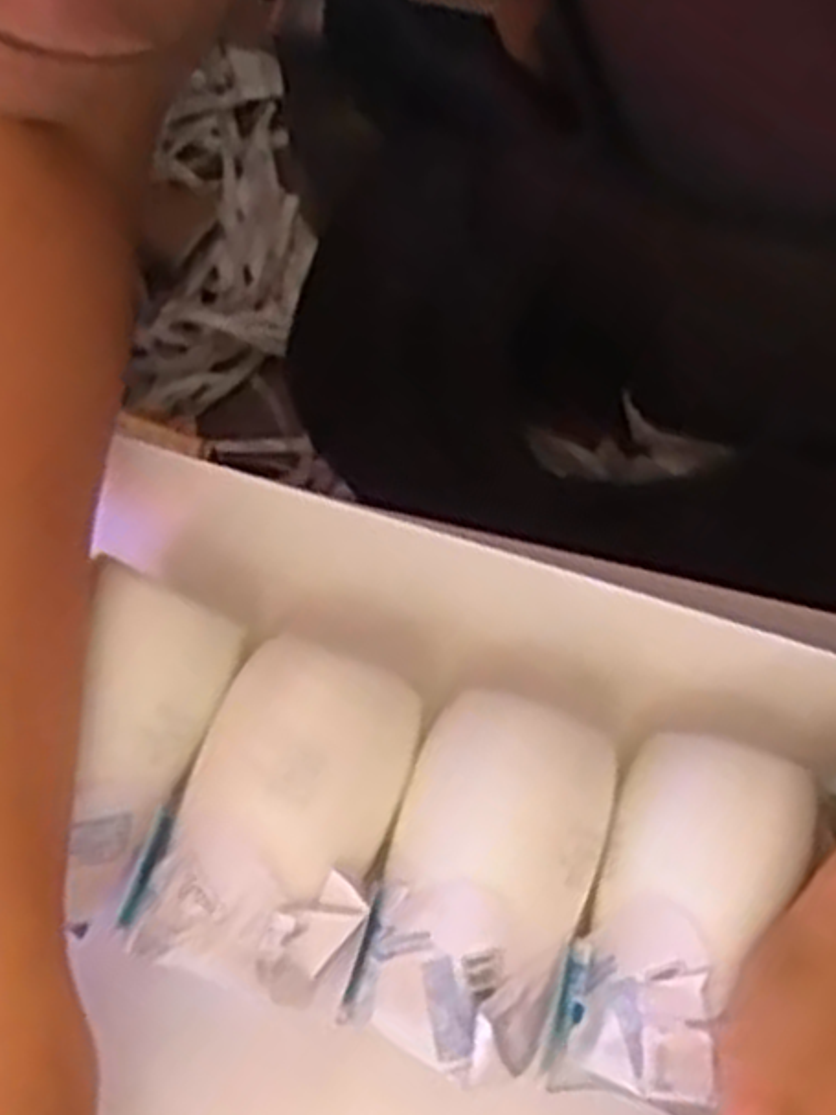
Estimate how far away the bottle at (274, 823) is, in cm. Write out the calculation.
Edges: (346, 657), (226, 984)
Real span ≈ 9.9 cm
Span in the image = √((346 - 226)² + (984 - 657)²) = 348 px
Focal length ≈ 1410 px
Depth = focal length × real span / span in the image = 1410 × 9.9 / 348 = 40.1 cm
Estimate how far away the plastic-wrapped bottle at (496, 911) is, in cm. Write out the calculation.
Edges: (541, 705), (428, 1067)
Real span ≈ 10.6 cm
Span in the image = √((541 - 428)² + (1067 - 705)²) = 379 px
Depth = focal length × real span / span in the image = 1410 × 10.6 / 379 = 39.4 cm
